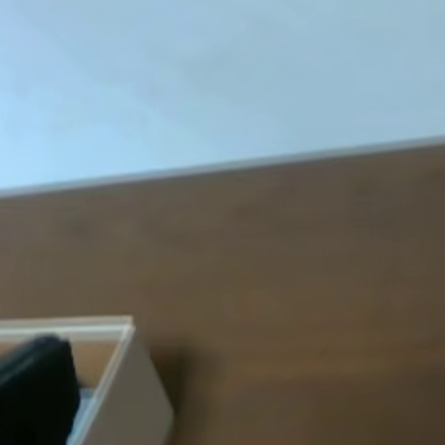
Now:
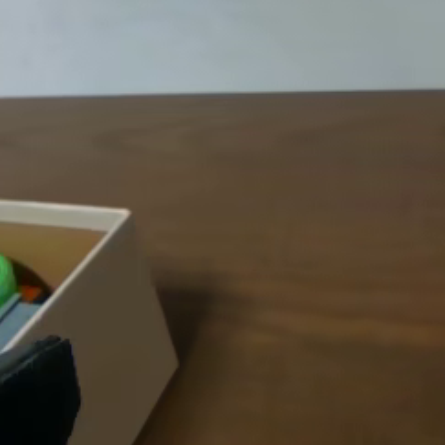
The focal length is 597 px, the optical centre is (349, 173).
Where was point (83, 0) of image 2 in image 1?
[32, 113]
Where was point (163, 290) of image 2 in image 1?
[159, 366]
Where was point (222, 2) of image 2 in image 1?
[155, 103]
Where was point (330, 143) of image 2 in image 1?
[261, 213]
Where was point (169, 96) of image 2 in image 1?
[118, 181]
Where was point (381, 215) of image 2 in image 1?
[308, 273]
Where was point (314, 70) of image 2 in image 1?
[239, 147]
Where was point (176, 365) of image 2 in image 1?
[174, 417]
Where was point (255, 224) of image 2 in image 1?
[212, 294]
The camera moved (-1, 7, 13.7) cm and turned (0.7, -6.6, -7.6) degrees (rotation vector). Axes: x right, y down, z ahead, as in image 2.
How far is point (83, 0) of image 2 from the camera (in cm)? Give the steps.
Match in image 1: (32, 113)
Lens distortion: small
Without the rotation = (32, 113) rotated by (-0.7, 6.6, 7.6) degrees = (125, 88)
Parallax in y = 88 - 0 = 88 px
Pixels from centre = 88 - 173 = -85 px
Depth = (focal length · move down - pixels from centre · move ahead) / parallax = (597 · 7 - (-85) · 13.7) / 88 = (4179 - (-1164.5)) / 88 = 5343.5 / 88 = 60.7 cm
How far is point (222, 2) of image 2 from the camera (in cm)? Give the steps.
Match in image 1: (155, 103)
Lens distortion: small
Without the rotation = (155, 103) rotated by (-0.7, 6.6, 7.6) degrees = (239, 92)
Parallax in y = 92 - 2 = 90 px
Pixels from centre = 92 - 173 = -81 px
Depth = (focal length · move down - pixels from centre · move ahead) / parallax = (597 · 7 - (-81) · 13.7) / 90 = (4179 - (-1109.7)) / 90 = 5288.7 / 90 = 58.8 cm
